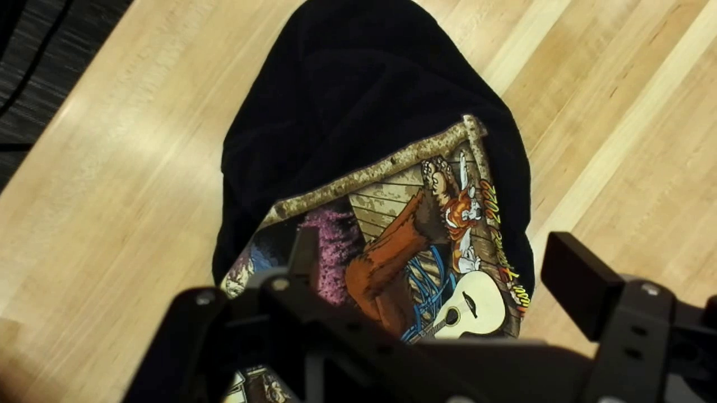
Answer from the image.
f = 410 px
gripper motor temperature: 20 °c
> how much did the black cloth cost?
can't tell from the photo
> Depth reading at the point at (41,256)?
about 33.7 cm
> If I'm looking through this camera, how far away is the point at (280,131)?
about 32.6 cm
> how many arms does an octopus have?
an octopus has eight arms.
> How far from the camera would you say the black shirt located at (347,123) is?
about 30.5 cm
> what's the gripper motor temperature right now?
it's reading 20 °c.
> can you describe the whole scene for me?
a piece of black fabric with a colorful printed picture on it is lying on a light striped wooden surface. the print shows an acoustic guitar, a brown boot shape and some wooden planks. dark gripper parts stick in from the bottom and right, and there's a dark floor in the top left corner.
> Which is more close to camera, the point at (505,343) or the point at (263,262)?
the point at (505,343)
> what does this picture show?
it shows a dark garment or cloth with a colorful graphic lying on a pale wooden tabletop, with black gripper parts in front of it.
